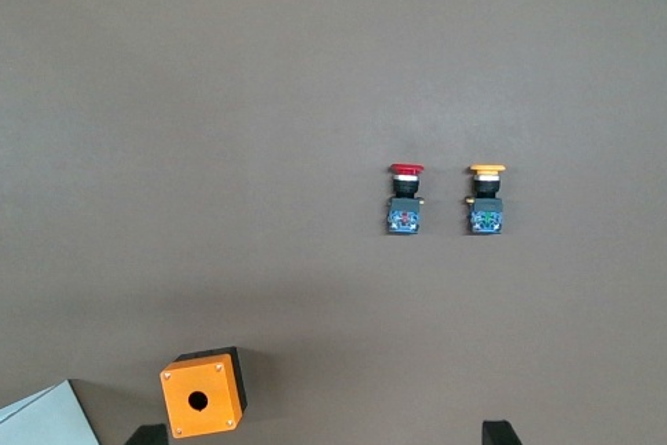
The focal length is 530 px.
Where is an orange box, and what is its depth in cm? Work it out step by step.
Pixel: (202, 386)
Endpoints: (197, 353), (210, 432)
Size in pixels = sqrt((210 - 197)^2 + (432 - 353)^2) = 80 px
True size ≈ 8.8 cm
Distance = focal length * true size / size in pixels = 530 * 8.8 / 80 = 58.3 cm
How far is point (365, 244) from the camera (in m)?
0.628
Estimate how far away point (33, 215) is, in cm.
62.7
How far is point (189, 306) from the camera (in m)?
0.635
